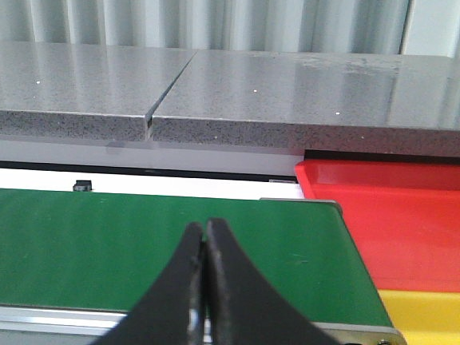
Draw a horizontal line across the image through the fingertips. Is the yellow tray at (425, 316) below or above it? In the image, the yellow tray at (425, 316) is below the fingertips.
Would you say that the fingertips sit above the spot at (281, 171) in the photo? No.
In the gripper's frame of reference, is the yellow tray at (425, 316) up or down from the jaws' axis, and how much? Move 17.6 cm down.
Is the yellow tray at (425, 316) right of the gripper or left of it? Looks like right.
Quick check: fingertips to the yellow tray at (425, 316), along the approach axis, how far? Looks like 15.8 cm.
